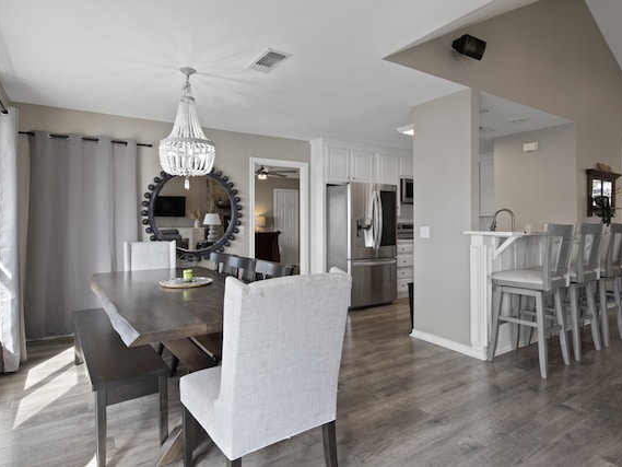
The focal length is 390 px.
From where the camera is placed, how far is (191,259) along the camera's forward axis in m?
4.53

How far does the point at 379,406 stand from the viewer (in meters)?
2.39

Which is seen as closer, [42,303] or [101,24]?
[101,24]

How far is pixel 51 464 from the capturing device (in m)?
1.84

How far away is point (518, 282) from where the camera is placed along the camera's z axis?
3.04 meters

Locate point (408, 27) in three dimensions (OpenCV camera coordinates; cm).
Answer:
(62, -130, 244)

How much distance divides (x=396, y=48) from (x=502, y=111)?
76.1 inches

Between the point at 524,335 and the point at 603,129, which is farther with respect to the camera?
the point at 603,129

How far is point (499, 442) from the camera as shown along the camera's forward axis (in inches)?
78.6

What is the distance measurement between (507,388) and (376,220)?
8.90 ft

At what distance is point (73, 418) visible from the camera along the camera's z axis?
2283 millimetres

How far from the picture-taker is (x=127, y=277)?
293 centimetres

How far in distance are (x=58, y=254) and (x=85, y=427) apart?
86.2 inches

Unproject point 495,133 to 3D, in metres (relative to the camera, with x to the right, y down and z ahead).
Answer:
(2.39, -1.29, 4.99)

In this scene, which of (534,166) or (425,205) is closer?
(425,205)

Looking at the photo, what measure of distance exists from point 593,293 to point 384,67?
2721 mm

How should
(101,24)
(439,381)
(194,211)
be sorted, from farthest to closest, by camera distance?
(194,211), (439,381), (101,24)

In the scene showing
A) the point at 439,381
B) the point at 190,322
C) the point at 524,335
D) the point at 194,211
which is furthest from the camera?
the point at 194,211

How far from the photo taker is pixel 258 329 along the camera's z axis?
133 cm

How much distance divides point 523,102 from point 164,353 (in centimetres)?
418

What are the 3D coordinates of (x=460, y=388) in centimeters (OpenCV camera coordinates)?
(103, 107, 265)

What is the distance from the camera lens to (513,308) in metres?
3.44

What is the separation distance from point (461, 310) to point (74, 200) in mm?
3845
